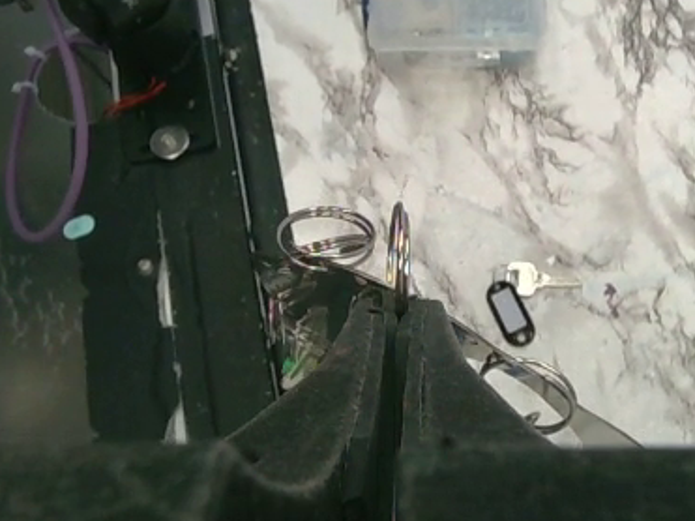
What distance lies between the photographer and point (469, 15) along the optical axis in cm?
55.7

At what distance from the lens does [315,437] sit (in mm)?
80

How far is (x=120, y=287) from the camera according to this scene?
55.4 cm

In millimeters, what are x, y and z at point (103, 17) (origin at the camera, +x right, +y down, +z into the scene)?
(-162, -162, 503)

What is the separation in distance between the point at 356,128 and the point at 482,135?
0.098m

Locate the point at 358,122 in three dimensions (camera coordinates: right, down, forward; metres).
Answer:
(0.010, -0.108, 0.575)

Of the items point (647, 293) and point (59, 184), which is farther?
point (59, 184)

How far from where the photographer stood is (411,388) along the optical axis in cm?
9.5

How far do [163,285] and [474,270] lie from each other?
0.734 ft

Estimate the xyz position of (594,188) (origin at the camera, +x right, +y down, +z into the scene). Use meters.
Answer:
(0.183, -0.053, 0.525)

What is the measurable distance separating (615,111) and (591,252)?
0.120 metres

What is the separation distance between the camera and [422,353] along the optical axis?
10.8 cm

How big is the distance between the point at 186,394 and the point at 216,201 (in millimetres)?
144

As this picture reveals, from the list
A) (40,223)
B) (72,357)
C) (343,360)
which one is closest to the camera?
(343,360)

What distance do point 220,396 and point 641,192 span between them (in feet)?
1.090

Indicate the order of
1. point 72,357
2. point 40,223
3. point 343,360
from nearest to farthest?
point 343,360, point 72,357, point 40,223

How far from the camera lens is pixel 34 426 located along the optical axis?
0.527m

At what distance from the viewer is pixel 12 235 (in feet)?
1.910

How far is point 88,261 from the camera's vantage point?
565mm

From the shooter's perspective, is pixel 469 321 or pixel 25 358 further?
pixel 25 358

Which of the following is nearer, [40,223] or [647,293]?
[647,293]

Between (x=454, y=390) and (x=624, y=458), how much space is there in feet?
0.200

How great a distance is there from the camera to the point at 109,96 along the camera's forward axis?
0.613 metres
